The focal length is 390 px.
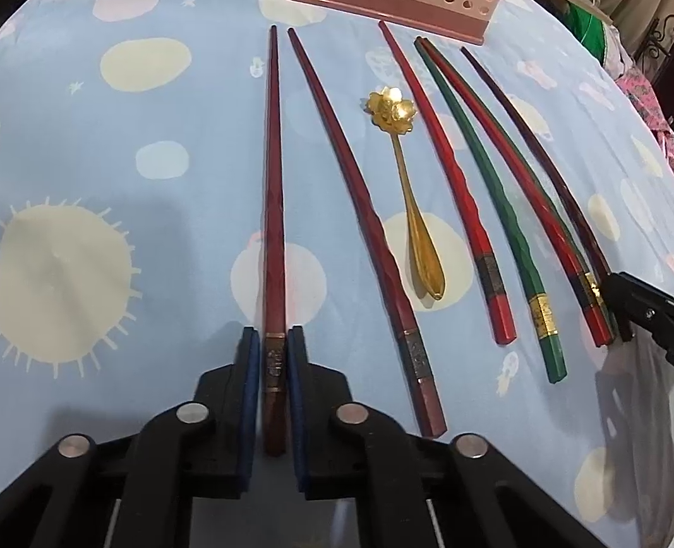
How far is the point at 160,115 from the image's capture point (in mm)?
158

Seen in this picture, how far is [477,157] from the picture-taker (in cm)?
19.9

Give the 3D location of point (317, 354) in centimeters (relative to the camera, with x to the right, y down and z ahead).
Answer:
(-0.6, 2.7, 13.0)

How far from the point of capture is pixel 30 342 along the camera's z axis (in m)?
0.100

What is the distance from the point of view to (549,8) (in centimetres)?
70.8

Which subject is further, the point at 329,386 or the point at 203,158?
the point at 203,158

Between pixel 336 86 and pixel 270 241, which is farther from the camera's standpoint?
pixel 336 86

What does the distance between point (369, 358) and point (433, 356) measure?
2.5cm

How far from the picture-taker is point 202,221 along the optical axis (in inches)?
5.50

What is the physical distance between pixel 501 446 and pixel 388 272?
0.084m

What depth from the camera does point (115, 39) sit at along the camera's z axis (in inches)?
6.94

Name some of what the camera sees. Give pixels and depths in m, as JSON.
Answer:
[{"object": "red chopstick", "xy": [460, 191], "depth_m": 0.180}, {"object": "gold flower spoon", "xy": [405, 180], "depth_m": 0.177}, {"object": "table cloth", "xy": [50, 142], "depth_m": 0.135}]

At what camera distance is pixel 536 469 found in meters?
0.129

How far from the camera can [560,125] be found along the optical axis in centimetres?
24.9

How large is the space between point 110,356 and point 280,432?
0.195 ft

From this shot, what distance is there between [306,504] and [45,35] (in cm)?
30.1

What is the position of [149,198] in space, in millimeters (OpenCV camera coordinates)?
(-73, -29, 137)

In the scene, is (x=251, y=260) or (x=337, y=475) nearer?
(x=337, y=475)
